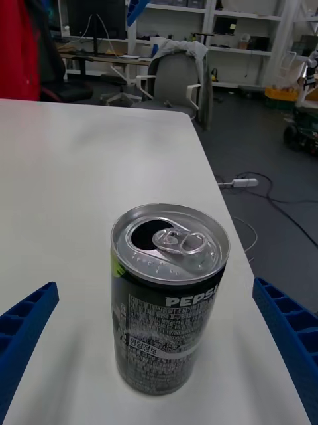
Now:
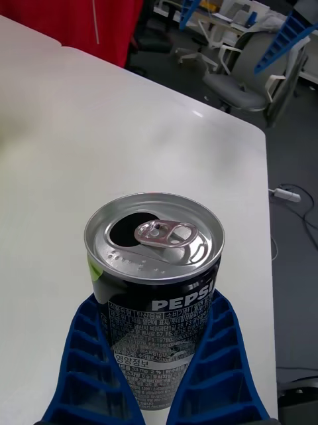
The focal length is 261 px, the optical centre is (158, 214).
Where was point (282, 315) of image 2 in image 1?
[285, 291]
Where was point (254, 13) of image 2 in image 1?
[155, 45]
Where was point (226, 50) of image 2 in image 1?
[142, 80]
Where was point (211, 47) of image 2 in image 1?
[130, 84]
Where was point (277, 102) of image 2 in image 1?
[203, 107]
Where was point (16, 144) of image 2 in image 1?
out of view
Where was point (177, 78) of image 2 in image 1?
hidden
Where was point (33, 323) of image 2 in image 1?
out of view
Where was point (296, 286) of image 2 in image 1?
[286, 259]
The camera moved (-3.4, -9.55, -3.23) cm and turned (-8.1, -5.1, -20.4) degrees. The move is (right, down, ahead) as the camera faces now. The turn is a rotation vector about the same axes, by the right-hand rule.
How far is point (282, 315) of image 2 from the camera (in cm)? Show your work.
In image 1: (285, 291)
Lens distortion: small
Corrected for the turn = (285, 291) rotated by (8.1, 5.1, 20.4) degrees = (279, 298)
Parallax in y = 298 - 315 = -17 px
Pixels from centre = 298 - 214 = 84 px
Depth = (focal length * move down - pixels from centre * move ahead) / parallax = (261 * (-9.55) - 84 * (-3.23)) / (-17) = (-2492.55 - (-271.32)) / (-17) = -2221.23 / (-17) = 130.7 cm
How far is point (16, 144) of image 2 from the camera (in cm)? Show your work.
In image 1: out of view, so can't triangulate
Depth ≈ 38.4 cm
